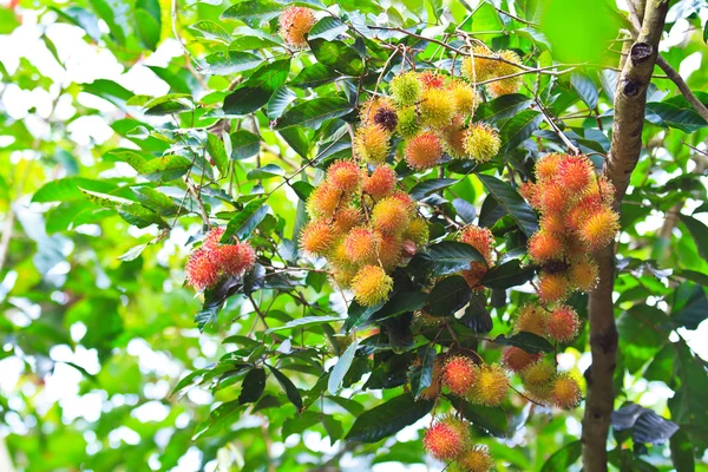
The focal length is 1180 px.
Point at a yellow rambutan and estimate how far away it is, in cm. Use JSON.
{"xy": [504, 72], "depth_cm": 157.3}
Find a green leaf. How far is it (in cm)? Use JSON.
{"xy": [388, 418], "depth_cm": 153.5}
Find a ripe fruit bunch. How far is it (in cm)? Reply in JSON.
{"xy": [569, 223], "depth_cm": 144.8}
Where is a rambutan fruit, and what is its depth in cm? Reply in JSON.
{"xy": [446, 438], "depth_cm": 143.1}
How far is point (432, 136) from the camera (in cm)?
150.4
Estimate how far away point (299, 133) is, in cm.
161.8
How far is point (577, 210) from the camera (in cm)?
143.7
